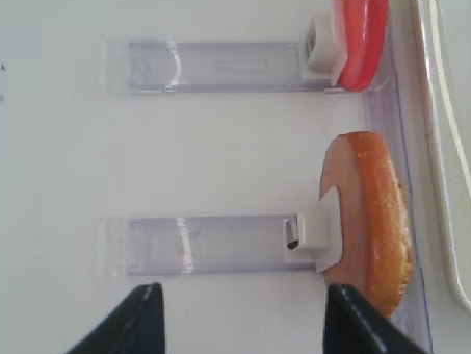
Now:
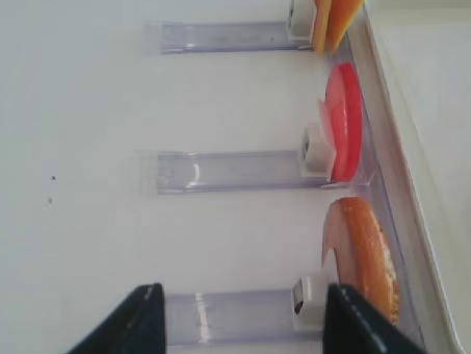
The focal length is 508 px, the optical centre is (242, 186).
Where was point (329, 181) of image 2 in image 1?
[334, 85]
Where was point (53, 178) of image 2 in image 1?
[3, 67]
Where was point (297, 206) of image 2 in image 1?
[295, 115]
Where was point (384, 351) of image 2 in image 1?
on the gripper
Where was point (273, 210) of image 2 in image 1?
[267, 120]
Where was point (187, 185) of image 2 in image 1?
[167, 85]
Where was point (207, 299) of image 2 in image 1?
[190, 224]
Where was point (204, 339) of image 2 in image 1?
[187, 270]
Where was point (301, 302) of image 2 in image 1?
[295, 241]
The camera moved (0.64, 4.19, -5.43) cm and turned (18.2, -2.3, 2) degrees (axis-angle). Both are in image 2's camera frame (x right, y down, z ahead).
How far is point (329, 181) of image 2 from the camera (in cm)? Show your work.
In image 1: (334, 85)
Lens distortion: small
Without the rotation = (334, 85) rotated by (-18.2, 2.3, -2) degrees = (353, 244)
Parallax in y = 244 − 181 = 63 px
Pixels from centre = 244 − 186 = 58 px
Depth = (focal length × move down − pixels from centre × move ahead) ÷ parallax = (508 × 4.19 − 58 × (-5.43)) ÷ 63 = (2128.52 − (-314.94)) ÷ 63 = 2443.46 ÷ 63 = 38.8 cm
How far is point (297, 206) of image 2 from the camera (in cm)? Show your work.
In image 1: (295, 115)
Lens distortion: small
Without the rotation = (295, 115) rotated by (-18.2, 2.3, -2) degrees = (317, 276)
Parallax in y = 276 − 206 = 70 px
Pixels from centre = 276 − 186 = 90 px
Depth = (focal length × move down − pixels from centre × move ahead) ÷ parallax = (508 × 4.19 − 90 × (-5.43)) ÷ 70 = (2128.52 − (-488.7)) ÷ 70 = 2617.22 ÷ 70 = 37.4 cm
